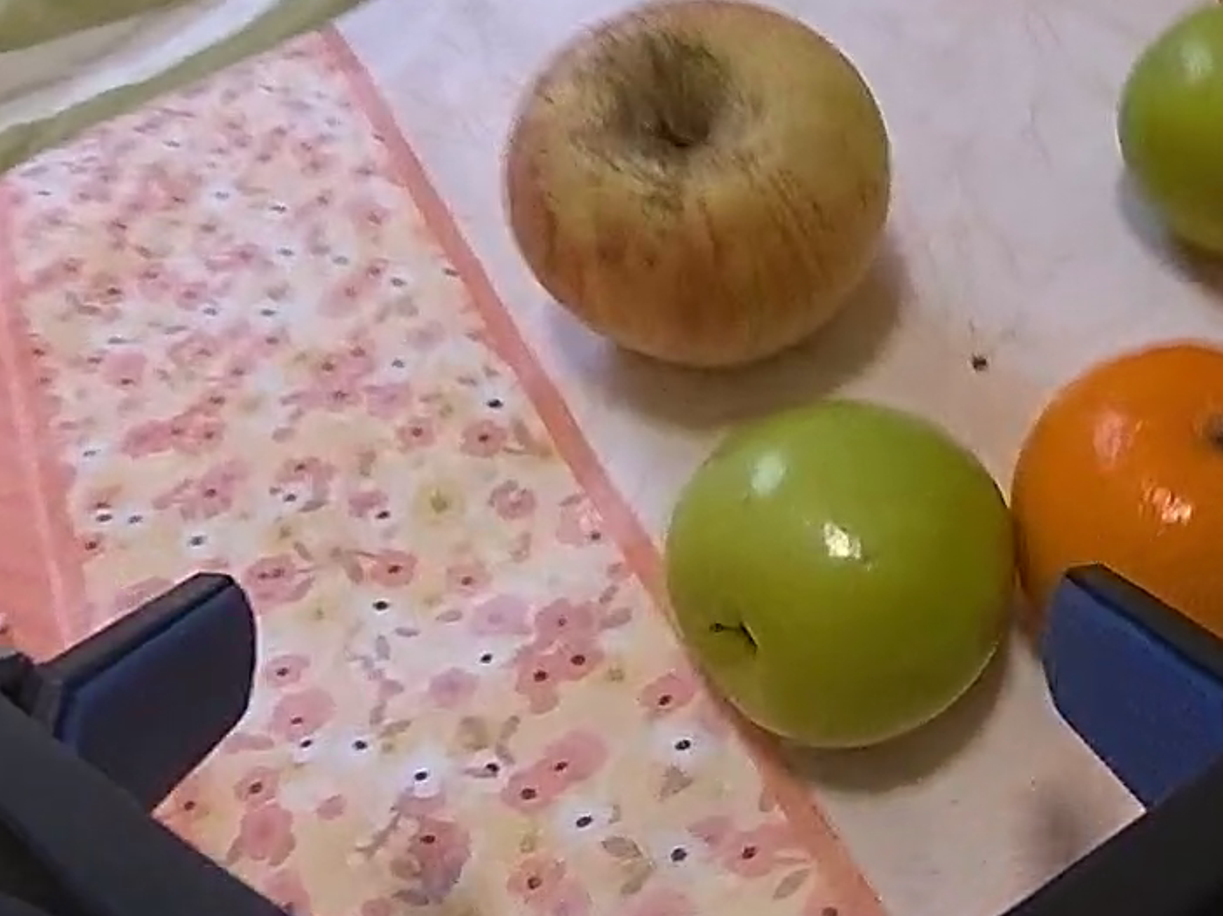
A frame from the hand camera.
Of the two sideways gaps around the green apple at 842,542, is the gap to the left border the larger one?
A) yes
B) no
A
Suppose someone pokes the green apple so it slides right in the picture; does it go away from the centre or toward the centre of the frame?
A) toward the centre
B) away from the centre
B
If something struck the orange at 1180,471 on its right as seen in the photo, would the orange at 1180,471 move toward the middle or the edge of the frame?
A) the edge
B) the middle
B
Suppose the orange at 1180,471 moved straight down the image without any sideways drift. Would it end up in the right half of the frame?
A) yes
B) no
A
